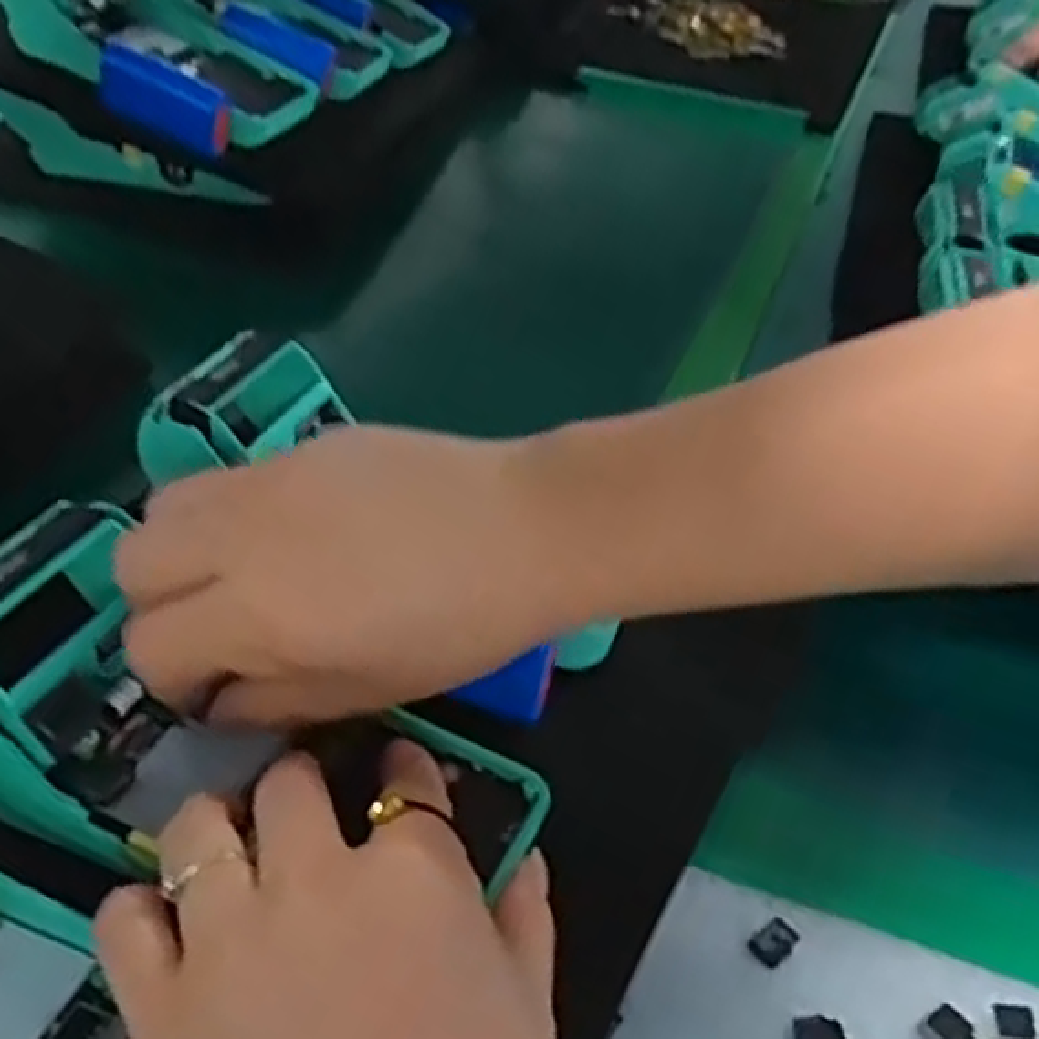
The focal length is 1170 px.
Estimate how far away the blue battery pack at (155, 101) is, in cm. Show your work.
Edges: (99, 65), (229, 131)
Physical size ~ 7.5 cm
Apparent size = sqrt((229 - 99)**2 + (131 - 65)**2) = 146 px
Distance from the camera = focal length * physical size / apparent size = 1170 * 7.5 / 146 = 60.1 cm
